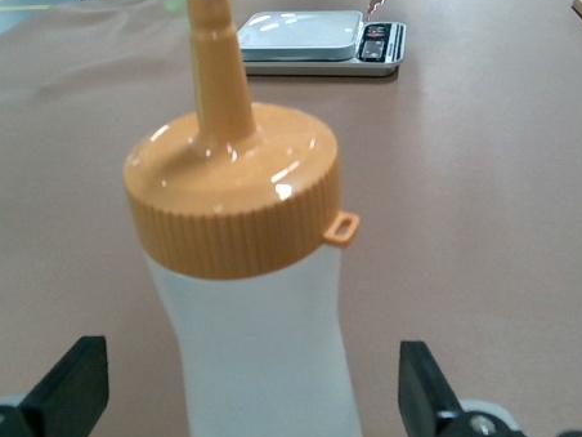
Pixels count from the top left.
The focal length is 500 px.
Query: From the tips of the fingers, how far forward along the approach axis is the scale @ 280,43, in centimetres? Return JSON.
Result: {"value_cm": 41.6}
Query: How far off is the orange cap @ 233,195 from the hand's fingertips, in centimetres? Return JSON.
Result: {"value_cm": 8.1}
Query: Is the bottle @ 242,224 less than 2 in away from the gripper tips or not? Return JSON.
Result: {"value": false}
